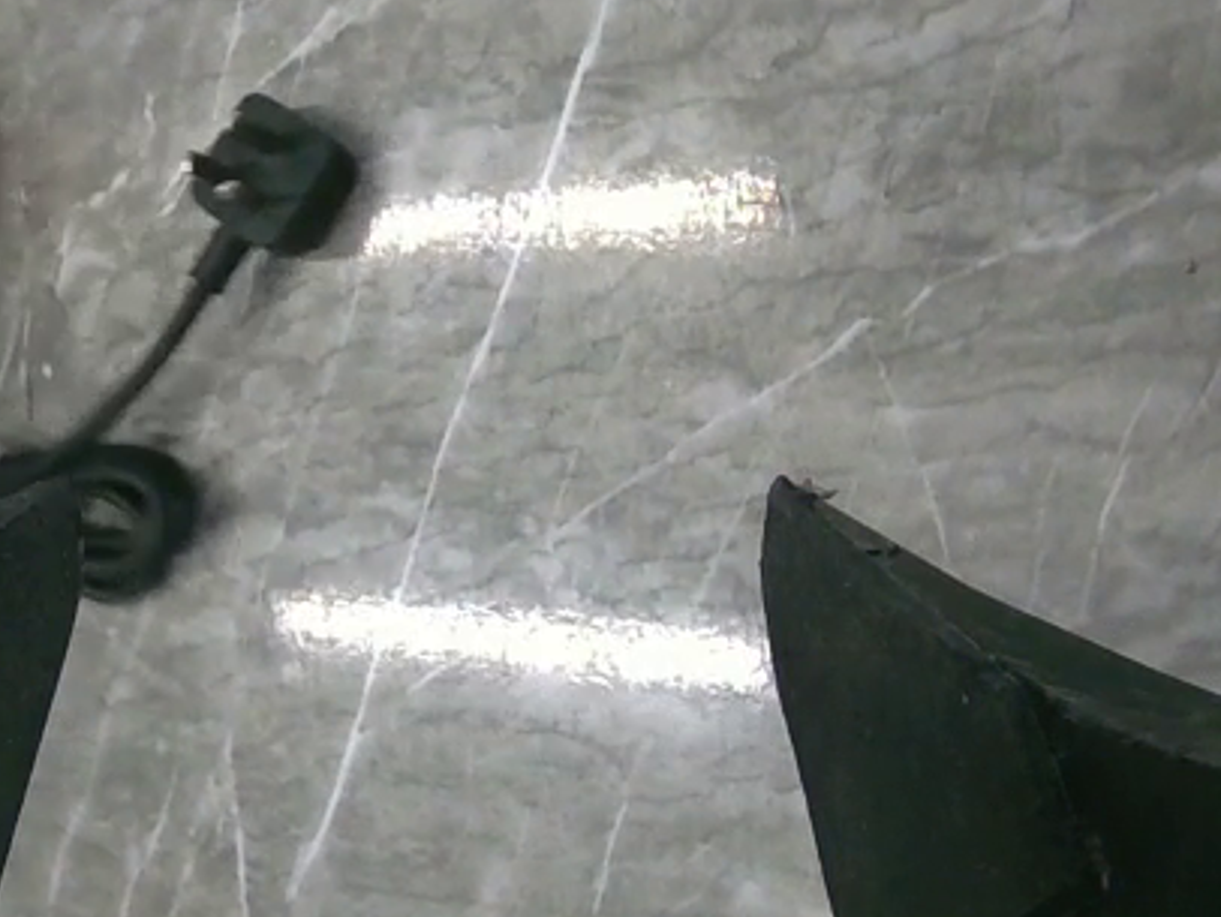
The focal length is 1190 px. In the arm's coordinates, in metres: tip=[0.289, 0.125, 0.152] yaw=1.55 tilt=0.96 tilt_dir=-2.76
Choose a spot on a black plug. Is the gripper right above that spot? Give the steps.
Black plug: pixel (269, 169)
Where the gripper would land: (734, 435)
Error right in the picture ≈ -0.110 m
Error up in the picture ≈ 0.065 m
Picture right, in the arm's axes = (cos(yaw), sin(yaw)) = (cos(1.55), sin(1.55)) = (0.021, 1.000)
Picture up, in the arm's axes = (-sin(yaw), cos(yaw)) = (-1.000, 0.021)
Move = error right × picture right + error up × picture up = -0.110 × (0.021, 1.000) + 0.065 × (-1.000, 0.021) = (-0.067, -0.109) m
Target = tip + move = (0.289, 0.125) + (-0.067, -0.109) = (0.222, 0.016) m
Distance to move = √((-0.067)² + (-0.109)²) = 0.128 m
Lined up (within 0.02 m)? 0.128 ≥ 0.02, so no
